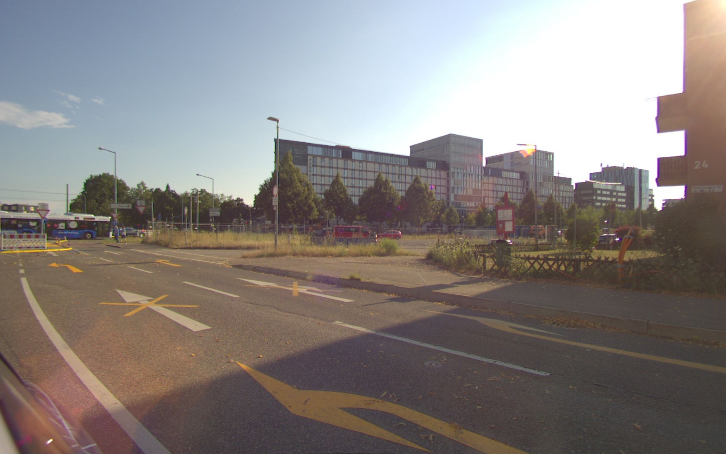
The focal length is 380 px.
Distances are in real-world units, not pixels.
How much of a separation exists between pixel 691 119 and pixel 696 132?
0.59 meters

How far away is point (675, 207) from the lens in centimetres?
1360

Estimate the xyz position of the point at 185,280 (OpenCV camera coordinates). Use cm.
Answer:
(-488, 149, 1067)

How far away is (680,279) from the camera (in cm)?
826

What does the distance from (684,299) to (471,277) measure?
468 cm

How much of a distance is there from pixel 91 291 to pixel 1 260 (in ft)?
44.8

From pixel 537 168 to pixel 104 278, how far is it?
2435cm

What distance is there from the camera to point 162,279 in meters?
10.7

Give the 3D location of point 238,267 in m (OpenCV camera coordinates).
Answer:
(-4.43, 1.52, 14.07)

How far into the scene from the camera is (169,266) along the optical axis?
48.6 ft

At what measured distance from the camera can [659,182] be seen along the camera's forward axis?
59.0 ft

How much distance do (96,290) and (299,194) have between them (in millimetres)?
54894

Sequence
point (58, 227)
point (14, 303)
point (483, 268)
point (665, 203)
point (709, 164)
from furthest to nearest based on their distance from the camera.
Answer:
point (58, 227), point (709, 164), point (665, 203), point (483, 268), point (14, 303)

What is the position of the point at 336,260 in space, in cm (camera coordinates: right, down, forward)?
(-95, 157, 1742)

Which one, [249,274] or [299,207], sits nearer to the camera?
[249,274]

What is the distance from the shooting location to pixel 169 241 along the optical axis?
30511 mm

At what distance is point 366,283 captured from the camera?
9.46 meters

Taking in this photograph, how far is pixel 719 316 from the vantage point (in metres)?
5.89

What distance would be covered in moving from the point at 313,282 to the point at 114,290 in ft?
15.6

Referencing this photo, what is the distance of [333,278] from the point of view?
10245 millimetres

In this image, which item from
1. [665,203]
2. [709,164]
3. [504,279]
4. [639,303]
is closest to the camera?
[639,303]

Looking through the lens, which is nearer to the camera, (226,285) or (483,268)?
(226,285)

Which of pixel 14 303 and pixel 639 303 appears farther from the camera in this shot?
pixel 14 303
